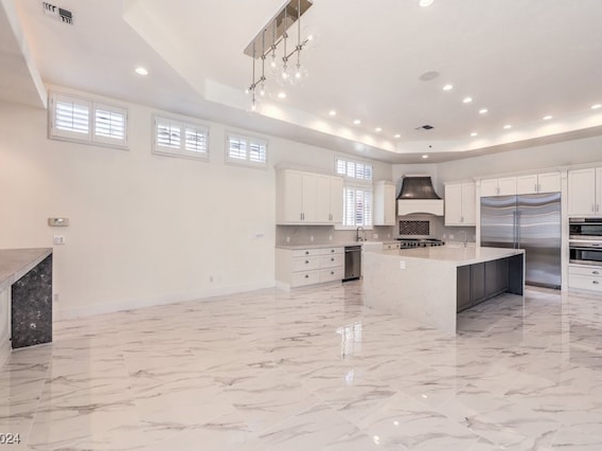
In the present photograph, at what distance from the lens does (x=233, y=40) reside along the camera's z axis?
11.2 ft

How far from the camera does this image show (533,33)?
321 cm

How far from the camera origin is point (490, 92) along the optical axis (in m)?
4.63

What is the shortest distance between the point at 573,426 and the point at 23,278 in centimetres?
487

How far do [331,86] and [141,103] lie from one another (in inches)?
113

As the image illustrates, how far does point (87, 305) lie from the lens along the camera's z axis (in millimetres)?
4128

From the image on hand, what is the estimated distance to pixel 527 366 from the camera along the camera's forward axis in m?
2.77

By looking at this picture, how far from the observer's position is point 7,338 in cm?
293

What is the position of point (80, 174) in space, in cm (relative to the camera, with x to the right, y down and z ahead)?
(-304, -71, 408)

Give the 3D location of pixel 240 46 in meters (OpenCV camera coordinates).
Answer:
(-0.72, -2.12, 3.51)

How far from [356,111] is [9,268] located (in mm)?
5150

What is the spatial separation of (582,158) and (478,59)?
434 cm

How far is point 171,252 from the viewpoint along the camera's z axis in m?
4.84

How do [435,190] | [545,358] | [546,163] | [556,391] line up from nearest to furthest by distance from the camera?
[556,391] < [545,358] < [546,163] < [435,190]

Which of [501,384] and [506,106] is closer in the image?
[501,384]

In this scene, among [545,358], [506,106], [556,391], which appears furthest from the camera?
[506,106]

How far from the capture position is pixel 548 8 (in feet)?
9.39

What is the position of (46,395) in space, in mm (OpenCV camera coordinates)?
(-1917, 1279, 2231)

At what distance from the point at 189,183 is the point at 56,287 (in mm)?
2315

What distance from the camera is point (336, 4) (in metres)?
2.84

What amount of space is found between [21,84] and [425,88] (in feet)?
16.7

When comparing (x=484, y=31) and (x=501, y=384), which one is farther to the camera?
(x=484, y=31)

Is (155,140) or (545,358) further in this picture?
(155,140)
